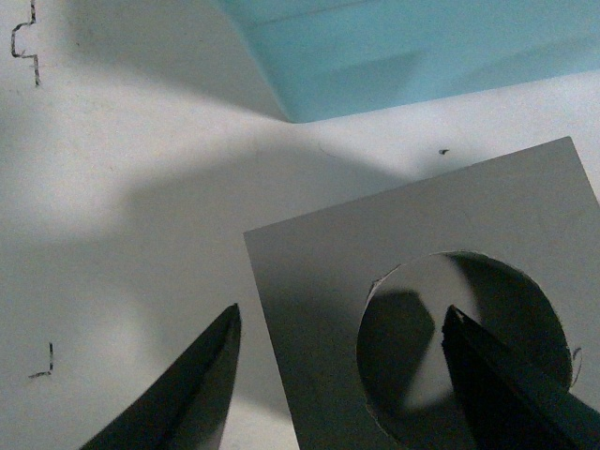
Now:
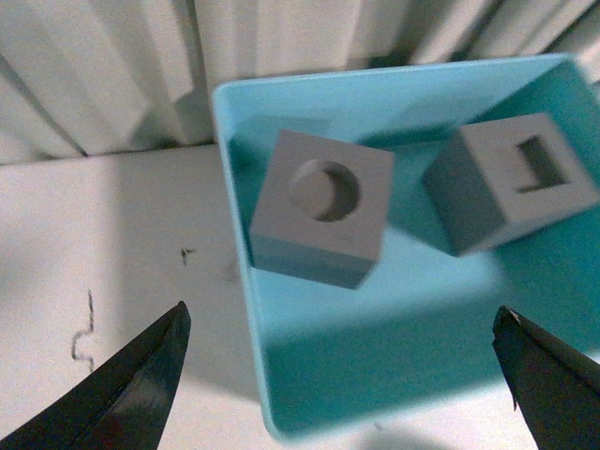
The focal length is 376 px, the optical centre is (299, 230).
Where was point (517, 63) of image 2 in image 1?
out of view
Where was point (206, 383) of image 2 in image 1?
[184, 84]
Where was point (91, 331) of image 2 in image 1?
[33, 21]
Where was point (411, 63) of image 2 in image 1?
out of view
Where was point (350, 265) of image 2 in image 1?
out of view
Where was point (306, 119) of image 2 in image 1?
out of view
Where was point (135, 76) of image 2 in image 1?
out of view
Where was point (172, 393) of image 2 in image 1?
on the gripper
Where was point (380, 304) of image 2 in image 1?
out of view
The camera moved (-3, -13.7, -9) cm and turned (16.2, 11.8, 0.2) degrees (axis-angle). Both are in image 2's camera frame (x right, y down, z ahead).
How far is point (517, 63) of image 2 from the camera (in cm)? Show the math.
Same point in image 1: out of view, so can't triangulate
Depth by eye ~ 31.4 cm
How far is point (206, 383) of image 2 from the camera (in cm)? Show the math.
Same point in image 1: (184, 84)
Lens distortion: small
Without the rotation = (184, 84) rotated by (-16.2, -11.8, -0.2) degrees = (103, 191)
Shift in y = 191 - 383 = -192 px
Pixels from centre = 191 - 230 = -39 px
Depth = (focal length * move down - pixels from centre * move ahead) / shift = (376 * (-13.7) - (-39) * (-9)) / (-192) = (-5151.2 - 351) / (-192) = -5502.2 / (-192) = 28.7 cm
